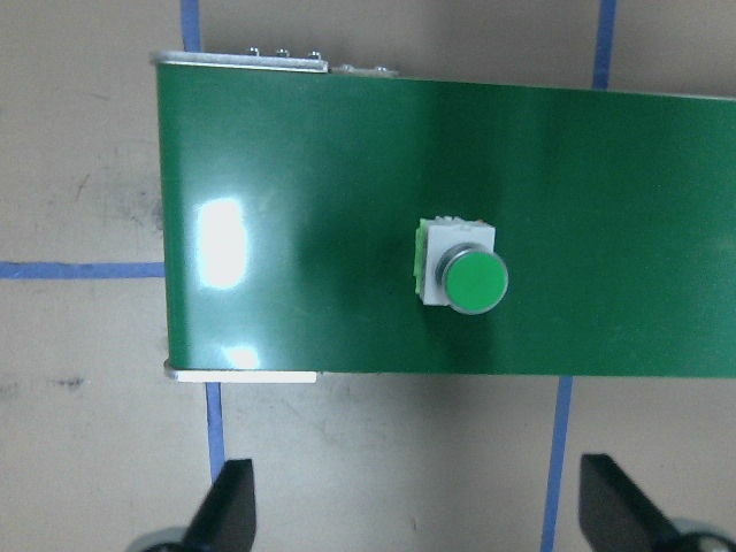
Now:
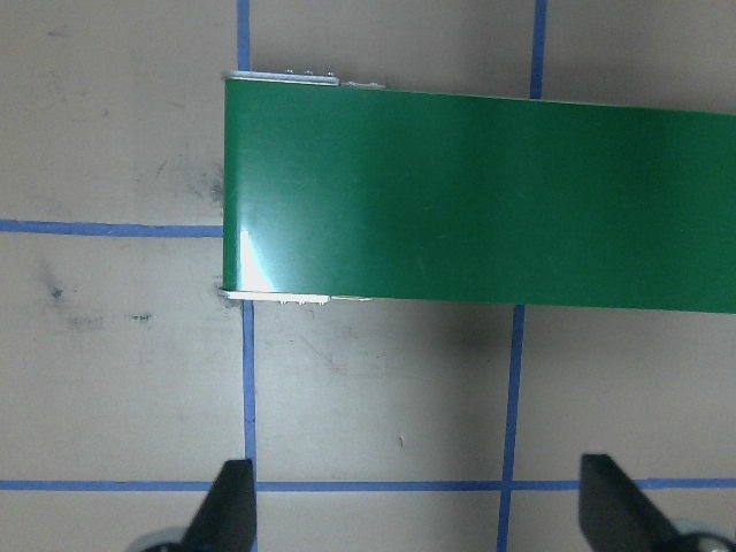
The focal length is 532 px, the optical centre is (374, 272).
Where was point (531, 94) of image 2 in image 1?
[595, 78]
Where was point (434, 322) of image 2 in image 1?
[456, 379]
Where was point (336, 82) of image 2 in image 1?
[324, 66]
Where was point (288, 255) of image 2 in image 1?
[259, 319]
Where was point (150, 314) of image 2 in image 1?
[81, 378]
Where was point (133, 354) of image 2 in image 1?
[63, 430]
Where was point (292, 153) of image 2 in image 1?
[261, 174]
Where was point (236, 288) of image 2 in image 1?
[187, 364]
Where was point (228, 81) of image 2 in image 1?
[160, 66]
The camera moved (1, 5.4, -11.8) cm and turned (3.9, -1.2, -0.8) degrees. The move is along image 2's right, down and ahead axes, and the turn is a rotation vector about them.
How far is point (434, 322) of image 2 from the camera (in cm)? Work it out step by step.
Match in image 1: (456, 379)
Lens distortion: small
Corrected for the turn = (456, 379) rotated by (-3.9, 1.2, 0.8) degrees = (467, 419)
Shift in y = 419 - 322 = 97 px
Pixels from centre = 419 - 272 = 147 px
Depth = (focal length × move down - pixels from centre × move ahead) / shift = (532 × 5.4 - 147 × (-11.8)) / 97 = (2872.8 - (-1734.6)) / 97 = 4607.4 / 97 = 47.5 cm
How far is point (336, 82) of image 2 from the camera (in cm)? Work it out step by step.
Match in image 1: (324, 66)
Lens distortion: small
Corrected for the turn = (324, 66) rotated by (-3.9, 1.2, 0.8) degrees = (339, 106)
Shift in y = 106 - 82 = 24 px
Pixels from centre = 106 - 272 = -166 px
Depth = (focal length × move down - pixels from centre × move ahead) / shift = (532 × 5.4 - (-166) × (-11.8)) / 24 = (2872.8 - 1958.8) / 24 = 914 / 24 = 38.1 cm
